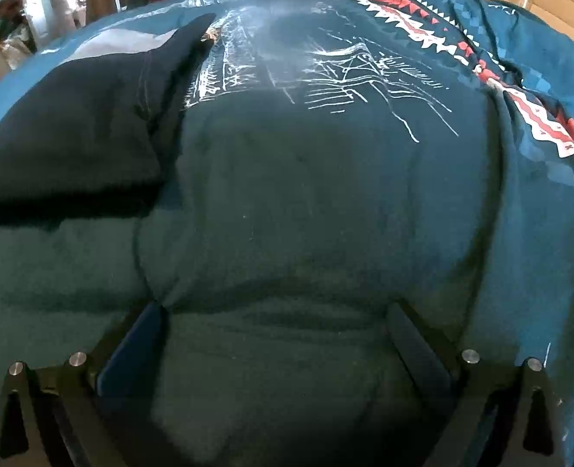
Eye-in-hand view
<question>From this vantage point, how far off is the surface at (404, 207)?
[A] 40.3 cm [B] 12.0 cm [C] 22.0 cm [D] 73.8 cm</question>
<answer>B</answer>
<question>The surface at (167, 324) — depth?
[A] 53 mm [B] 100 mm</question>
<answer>B</answer>
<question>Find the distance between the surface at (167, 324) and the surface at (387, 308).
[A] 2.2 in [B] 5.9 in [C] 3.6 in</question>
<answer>C</answer>
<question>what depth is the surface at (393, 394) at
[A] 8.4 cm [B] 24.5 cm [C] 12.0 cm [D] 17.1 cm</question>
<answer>A</answer>
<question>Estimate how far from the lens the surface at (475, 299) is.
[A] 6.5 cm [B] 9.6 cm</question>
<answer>B</answer>
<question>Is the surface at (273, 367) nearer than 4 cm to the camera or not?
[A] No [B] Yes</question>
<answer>A</answer>
